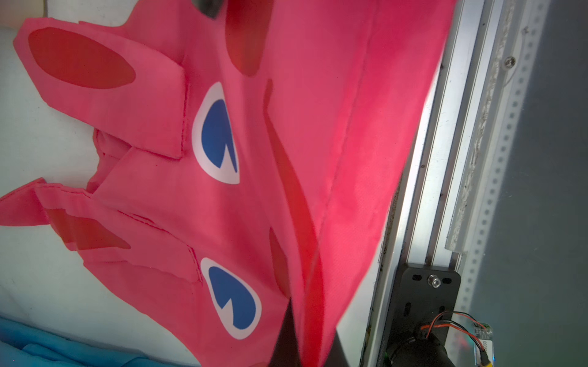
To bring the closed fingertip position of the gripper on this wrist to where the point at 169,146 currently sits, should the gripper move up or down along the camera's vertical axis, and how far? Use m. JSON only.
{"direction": "up", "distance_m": 0.078}

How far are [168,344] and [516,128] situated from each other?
1.365 ft

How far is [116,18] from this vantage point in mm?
161

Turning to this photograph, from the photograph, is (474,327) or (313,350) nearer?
(313,350)

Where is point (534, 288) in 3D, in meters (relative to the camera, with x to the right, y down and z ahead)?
(0.282, 0.119, 0.248)

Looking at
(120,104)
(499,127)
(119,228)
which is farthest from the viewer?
(499,127)

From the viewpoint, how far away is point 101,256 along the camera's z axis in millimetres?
188

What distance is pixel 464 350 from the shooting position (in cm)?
23.1

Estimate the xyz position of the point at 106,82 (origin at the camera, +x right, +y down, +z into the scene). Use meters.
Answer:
(-0.153, -0.074, 0.160)

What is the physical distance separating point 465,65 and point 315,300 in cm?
24.5

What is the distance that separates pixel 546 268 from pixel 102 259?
0.477 metres

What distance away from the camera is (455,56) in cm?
19.8

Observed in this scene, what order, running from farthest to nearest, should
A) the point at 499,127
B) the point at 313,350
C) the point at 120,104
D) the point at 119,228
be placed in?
the point at 499,127 > the point at 119,228 > the point at 120,104 > the point at 313,350

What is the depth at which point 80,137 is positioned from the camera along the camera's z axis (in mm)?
171

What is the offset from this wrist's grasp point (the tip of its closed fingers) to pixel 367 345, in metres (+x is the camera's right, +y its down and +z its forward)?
(0.074, 0.120, 0.136)

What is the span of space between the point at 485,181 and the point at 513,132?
0.054 meters

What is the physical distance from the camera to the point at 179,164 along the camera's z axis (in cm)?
16.7

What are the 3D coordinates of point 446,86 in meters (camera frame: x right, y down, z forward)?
(0.141, -0.089, 0.201)

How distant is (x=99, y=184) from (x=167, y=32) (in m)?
0.132

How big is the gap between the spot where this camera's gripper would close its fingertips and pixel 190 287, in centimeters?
14.9

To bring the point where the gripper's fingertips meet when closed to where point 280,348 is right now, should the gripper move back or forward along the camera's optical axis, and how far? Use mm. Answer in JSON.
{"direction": "back", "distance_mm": 32}

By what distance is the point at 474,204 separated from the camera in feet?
0.737

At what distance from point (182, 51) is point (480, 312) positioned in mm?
396

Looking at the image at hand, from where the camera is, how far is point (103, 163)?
17.6 cm

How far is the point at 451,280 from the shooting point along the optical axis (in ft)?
0.750

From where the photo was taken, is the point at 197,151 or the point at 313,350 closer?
the point at 313,350
